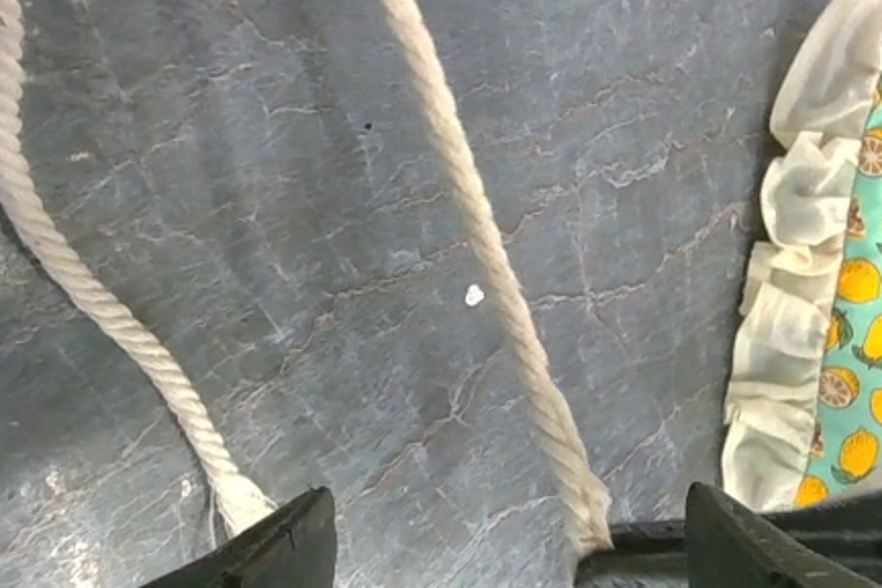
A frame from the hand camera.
(1) Of the right or left border of the picture, which does the fabric seen at <840, 121> sit nearer to?
Solution: Right
(2) To hide the cream ruffle seen at <866, 29>, which half of the photo should you cover, the right or left?
Solution: Right
